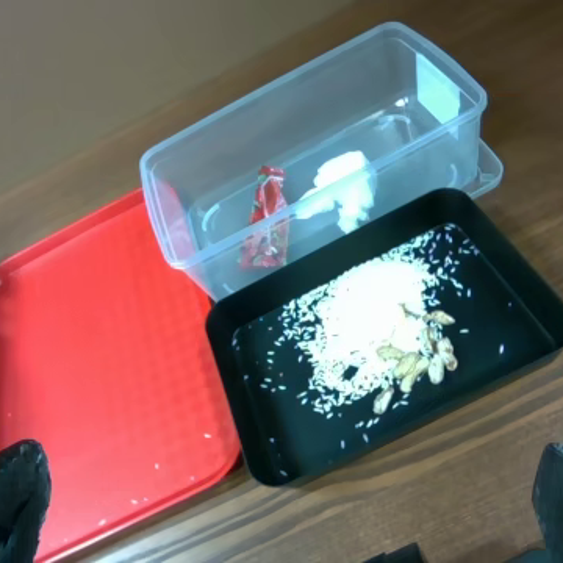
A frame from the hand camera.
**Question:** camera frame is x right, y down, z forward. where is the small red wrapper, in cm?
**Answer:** (-2.2, -3.1, 45.4)

